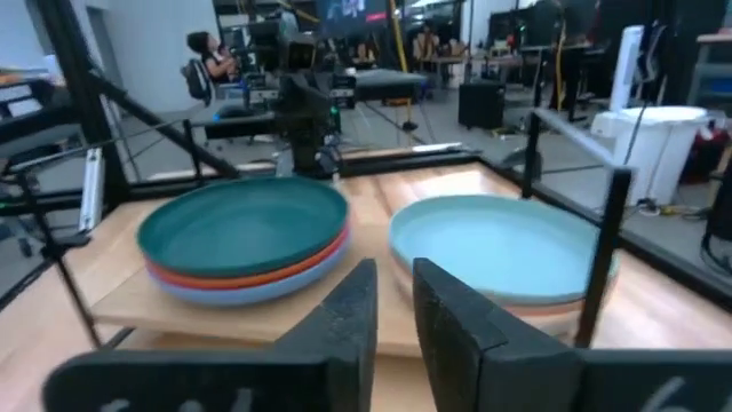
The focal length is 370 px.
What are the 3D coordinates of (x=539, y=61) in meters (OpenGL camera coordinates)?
(1.942, 1.623, -4.070)

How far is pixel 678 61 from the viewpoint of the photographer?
374.2 centimetres

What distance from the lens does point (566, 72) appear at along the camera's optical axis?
167.63 inches

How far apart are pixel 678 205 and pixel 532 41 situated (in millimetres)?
2686

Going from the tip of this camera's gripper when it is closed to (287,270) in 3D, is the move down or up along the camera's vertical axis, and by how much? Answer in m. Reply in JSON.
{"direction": "down", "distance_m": 0.032}

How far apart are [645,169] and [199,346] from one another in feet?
9.32

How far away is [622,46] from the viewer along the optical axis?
355.0cm

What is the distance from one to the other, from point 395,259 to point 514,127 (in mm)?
4686

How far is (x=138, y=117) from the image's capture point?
0.64 m

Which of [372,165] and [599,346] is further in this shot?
[372,165]

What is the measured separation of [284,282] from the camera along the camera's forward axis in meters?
0.29

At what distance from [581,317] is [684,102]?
487.6cm

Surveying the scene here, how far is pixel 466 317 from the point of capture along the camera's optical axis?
0.07 meters

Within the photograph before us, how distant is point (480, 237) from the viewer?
376 millimetres

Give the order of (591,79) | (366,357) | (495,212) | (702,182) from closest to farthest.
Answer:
(366,357) → (495,212) → (702,182) → (591,79)

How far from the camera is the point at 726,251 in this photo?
1883 millimetres

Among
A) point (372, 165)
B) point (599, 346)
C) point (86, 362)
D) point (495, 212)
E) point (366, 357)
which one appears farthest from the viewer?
point (372, 165)

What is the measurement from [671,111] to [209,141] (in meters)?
2.80

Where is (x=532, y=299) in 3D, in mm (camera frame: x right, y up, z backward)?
(109, -60, -239)

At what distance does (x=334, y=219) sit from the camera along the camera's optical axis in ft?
1.24

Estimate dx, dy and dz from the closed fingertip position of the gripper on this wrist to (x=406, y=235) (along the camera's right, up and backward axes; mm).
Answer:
(31, -8, -250)

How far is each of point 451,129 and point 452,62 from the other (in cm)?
102.7

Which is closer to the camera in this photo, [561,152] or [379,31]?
[379,31]

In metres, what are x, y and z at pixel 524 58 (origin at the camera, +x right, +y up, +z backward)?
(1.887, 1.750, -4.323)

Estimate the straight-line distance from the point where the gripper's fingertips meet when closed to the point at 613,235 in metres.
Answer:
0.16

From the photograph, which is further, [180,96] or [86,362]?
[180,96]

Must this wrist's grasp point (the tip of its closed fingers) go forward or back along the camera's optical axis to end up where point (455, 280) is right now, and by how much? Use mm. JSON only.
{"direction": "back", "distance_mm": 21}
